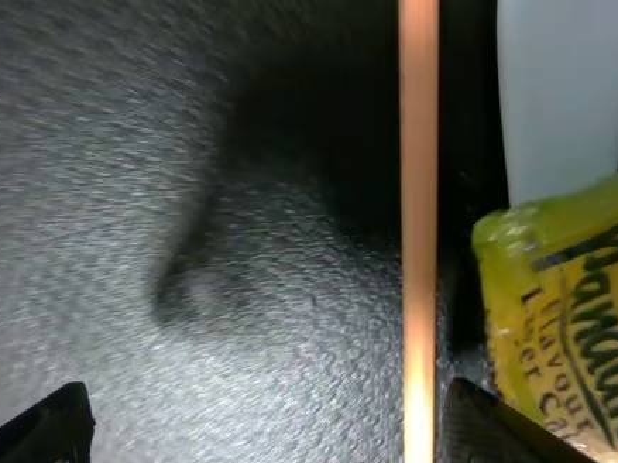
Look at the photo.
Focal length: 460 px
Input: how far left right up down to get on the crinkled yellow wrapper located at column 590, row 311
Use a full sentence.
Output: The lateral and vertical move bringing the gripper in line with the crinkled yellow wrapper located at column 590, row 311 is 0.054m to the right and 0.030m up.
Input: Which direction, up or down in its own view, must the hand go to point right at the pebbled round black tray located at column 19, row 168? Use a full sentence.
Output: In image space, the end effector points at the pebbled round black tray located at column 19, row 168 after moving up.
Input: camera to the pebbled round black tray located at column 19, row 168 distance pls
Use a full sentence.
Output: The pebbled round black tray located at column 19, row 168 sits 0.109m from the camera.
Input: Need the left-right offset of the pebbled round black tray located at column 19, row 168 wrt the fingertips. Use a full sentence.
Output: The off-center distance of the pebbled round black tray located at column 19, row 168 from the gripper centerline is 0.060m to the left.
